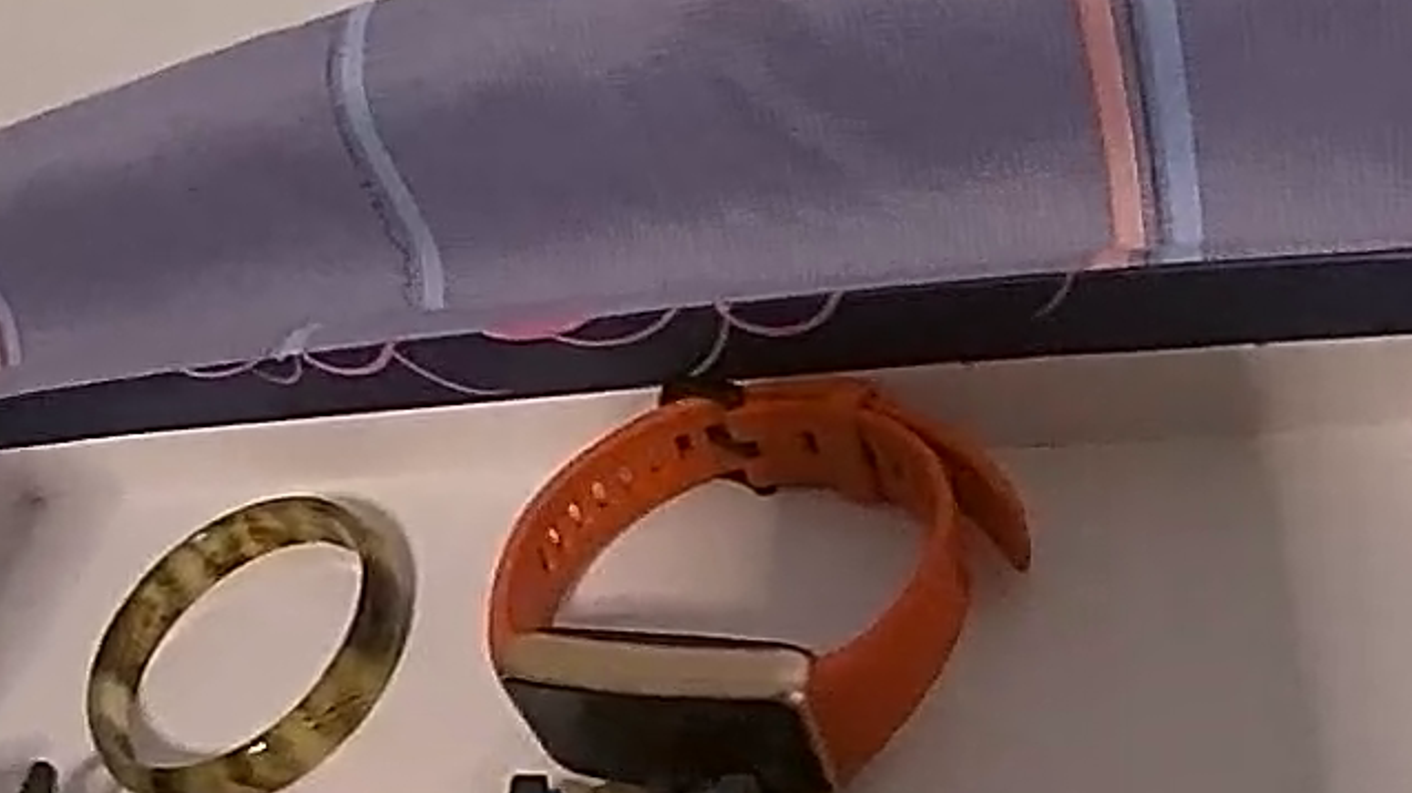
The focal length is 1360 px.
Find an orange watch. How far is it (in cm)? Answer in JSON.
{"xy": [661, 714], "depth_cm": 16.4}
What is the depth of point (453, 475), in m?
0.234
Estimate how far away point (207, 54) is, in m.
0.329
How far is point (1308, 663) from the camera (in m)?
0.154
